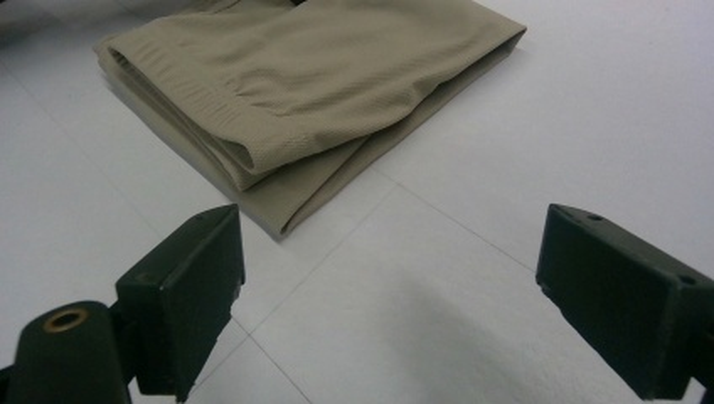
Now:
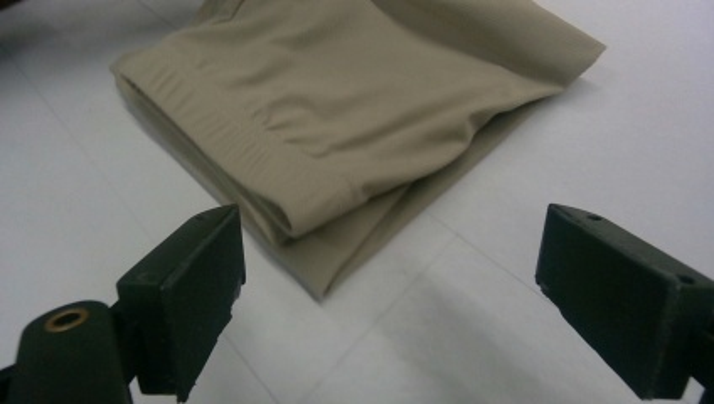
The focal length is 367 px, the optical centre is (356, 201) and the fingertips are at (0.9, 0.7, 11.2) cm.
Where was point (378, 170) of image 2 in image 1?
[331, 125]
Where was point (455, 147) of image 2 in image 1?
[401, 109]
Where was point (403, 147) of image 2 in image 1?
[355, 108]
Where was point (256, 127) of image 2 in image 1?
[229, 93]
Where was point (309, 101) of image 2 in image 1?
[275, 74]
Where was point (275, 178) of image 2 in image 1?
[242, 130]
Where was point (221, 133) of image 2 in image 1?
[197, 96]
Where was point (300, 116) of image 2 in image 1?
[267, 86]
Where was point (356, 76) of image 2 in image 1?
[317, 54]
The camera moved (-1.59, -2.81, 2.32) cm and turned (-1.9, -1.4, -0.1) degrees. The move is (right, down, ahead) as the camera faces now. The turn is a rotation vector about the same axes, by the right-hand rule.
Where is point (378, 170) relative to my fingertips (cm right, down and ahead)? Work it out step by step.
In image 1: (331, 125)
Lens distortion: small
Corrected for the turn = (331, 125) rotated by (1.9, 1.4, 0.1) degrees = (340, 112)
Shift in y = 112 - 170 = -58 px
Pixels from centre = 112 - 201 = -89 px
Depth = (focal length × move down - pixels from centre × move ahead) / shift = (367 × (-2.81) - (-89) × 2.32) / (-58) = (-1031.27 - (-206.48)) / (-58) = -824.79 / (-58) = 14.2 cm
Right of the camera = (x - centre x) × depth / focal length = (378 - 356) × 14.2 / 367 = 0.9 cm
Down from the camera = (y - centre y) × depth / focal length = (170 - 201) × 14.2 / 367 = -1.2 cm
From the fingertips = (right, down, depth) - fingertips = (0.9, -1.2, 14.2) - (0.9, 0.7, 11.2) = (0.0, -1.9, 3.0) cm
Between the fingers? no
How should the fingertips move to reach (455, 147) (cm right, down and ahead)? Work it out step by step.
In image 1: (401, 109)
Lens distortion: small
Corrected for the turn = (401, 109) rotated by (1.9, 1.4, 0.1) degrees = (411, 96)
Shift in y = 96 - 147 = -51 px
Pixels from centre = 96 - 201 = -105 px
Depth = (focal length × move down - pixels from centre × move ahead) / shift = (367 × (-2.81) - (-105) × 2.32) / (-51) = (-1031.27 - (-243.6)) / (-51) = -787.67 / (-51) = 15.4 cm
Right of the camera = (x - centre x) × depth / focal length = (455 - 356) × 15.4 / 367 = 4.2 cm
Down from the camera = (y - centre y) × depth / focal length = (147 - 201) × 15.4 / 367 = -2.3 cm
From the fingertips = (right, down, depth) - fingertips = (4.2, -2.3, 15.4) - (0.9, 0.7, 11.2) = (3.3, -3.0, 4.2) cm
Between the fingers? no
